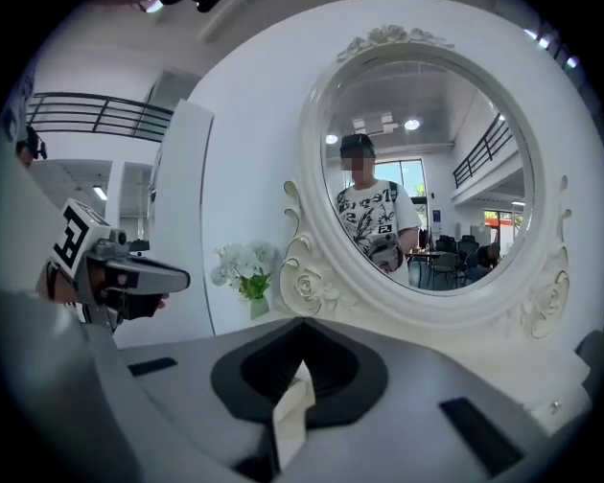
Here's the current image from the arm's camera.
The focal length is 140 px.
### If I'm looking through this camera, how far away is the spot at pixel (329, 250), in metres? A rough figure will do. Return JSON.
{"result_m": 0.26}

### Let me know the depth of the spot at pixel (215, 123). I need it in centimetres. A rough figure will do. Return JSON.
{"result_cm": 65}

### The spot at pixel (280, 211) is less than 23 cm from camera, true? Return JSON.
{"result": false}

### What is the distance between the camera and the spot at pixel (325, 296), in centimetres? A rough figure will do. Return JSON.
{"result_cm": 28}

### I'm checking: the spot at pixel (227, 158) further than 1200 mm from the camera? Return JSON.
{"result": false}

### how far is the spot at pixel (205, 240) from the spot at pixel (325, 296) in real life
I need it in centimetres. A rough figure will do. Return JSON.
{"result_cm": 72}

